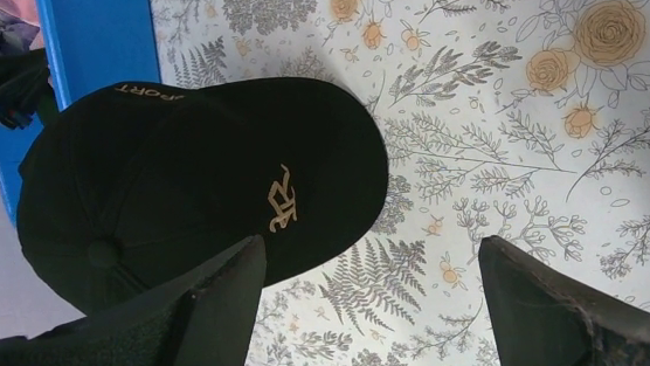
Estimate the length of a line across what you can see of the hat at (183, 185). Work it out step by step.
True size: about 25.8 cm
Opposite edges: (18, 212), (385, 153)
Apparent size = sqrt((385 - 18)^2 + (212 - 153)^2) = 372 px
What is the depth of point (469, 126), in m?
0.343
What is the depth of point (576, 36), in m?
0.284
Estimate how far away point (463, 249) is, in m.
0.376
